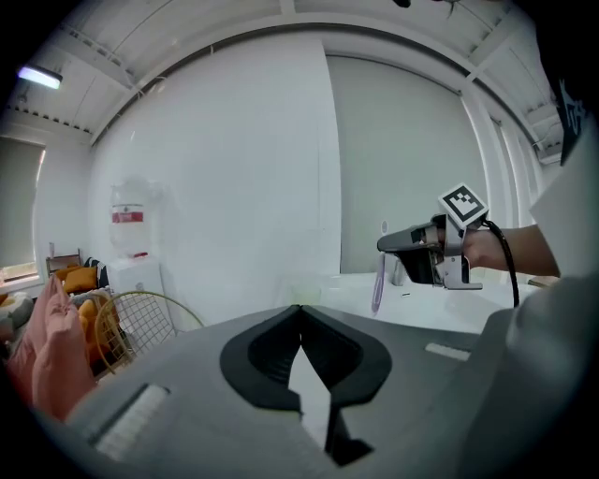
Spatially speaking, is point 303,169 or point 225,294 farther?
point 225,294

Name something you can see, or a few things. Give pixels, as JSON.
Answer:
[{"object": "toothbrush", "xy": [376, 285]}]

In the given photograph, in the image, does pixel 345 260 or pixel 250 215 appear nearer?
pixel 250 215

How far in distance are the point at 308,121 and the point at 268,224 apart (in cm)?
54.0

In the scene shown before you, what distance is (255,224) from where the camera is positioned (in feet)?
2.016

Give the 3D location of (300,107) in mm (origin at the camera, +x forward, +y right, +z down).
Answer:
(562, 4, -665)

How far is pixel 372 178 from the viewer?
0.717 meters

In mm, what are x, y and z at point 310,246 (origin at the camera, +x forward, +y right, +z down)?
(600, 43, 35)

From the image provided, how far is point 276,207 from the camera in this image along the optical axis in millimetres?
602

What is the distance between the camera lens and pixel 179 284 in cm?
67.2

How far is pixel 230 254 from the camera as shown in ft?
2.076

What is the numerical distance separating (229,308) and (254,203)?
1.814ft

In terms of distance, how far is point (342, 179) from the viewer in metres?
0.730

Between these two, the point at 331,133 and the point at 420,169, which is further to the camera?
the point at 420,169

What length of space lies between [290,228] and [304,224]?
6.2 centimetres

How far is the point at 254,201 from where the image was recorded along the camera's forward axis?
608 millimetres

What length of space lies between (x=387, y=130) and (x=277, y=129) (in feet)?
2.301

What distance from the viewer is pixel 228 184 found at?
61.4 cm
